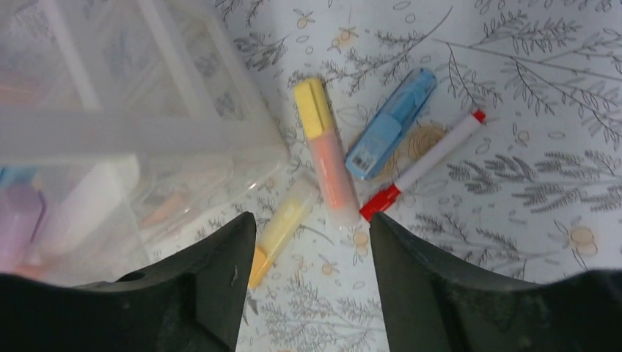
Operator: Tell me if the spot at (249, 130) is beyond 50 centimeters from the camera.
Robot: no
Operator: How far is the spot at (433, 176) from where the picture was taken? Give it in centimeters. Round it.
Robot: 22 centimeters
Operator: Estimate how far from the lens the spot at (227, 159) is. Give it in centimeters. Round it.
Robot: 21 centimeters
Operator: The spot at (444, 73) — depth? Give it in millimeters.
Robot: 210 millimeters
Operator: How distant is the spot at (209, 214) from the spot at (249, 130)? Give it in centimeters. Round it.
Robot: 12 centimeters
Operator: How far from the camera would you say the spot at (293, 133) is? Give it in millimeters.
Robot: 268 millimeters
